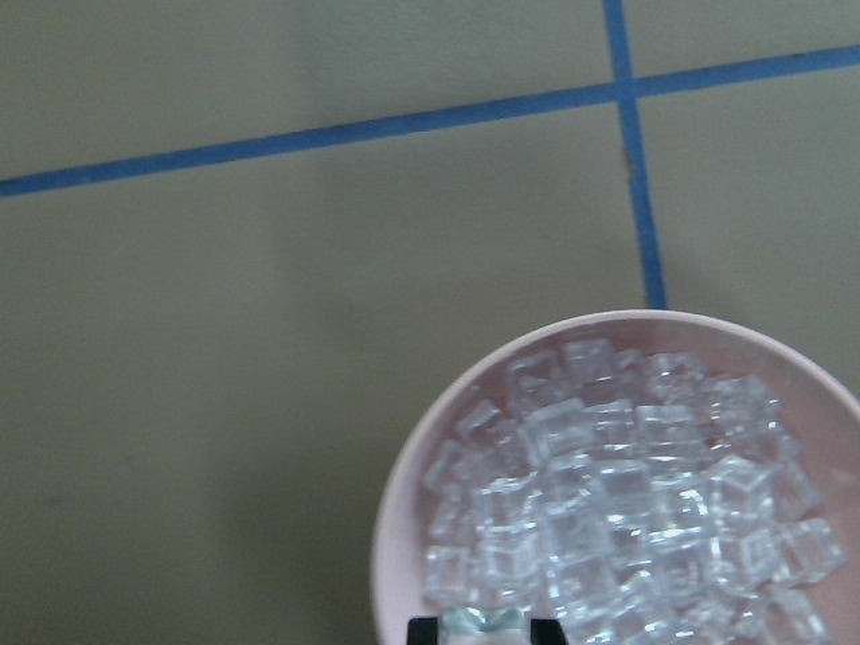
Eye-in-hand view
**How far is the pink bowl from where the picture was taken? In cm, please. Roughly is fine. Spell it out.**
Twenty-four centimetres

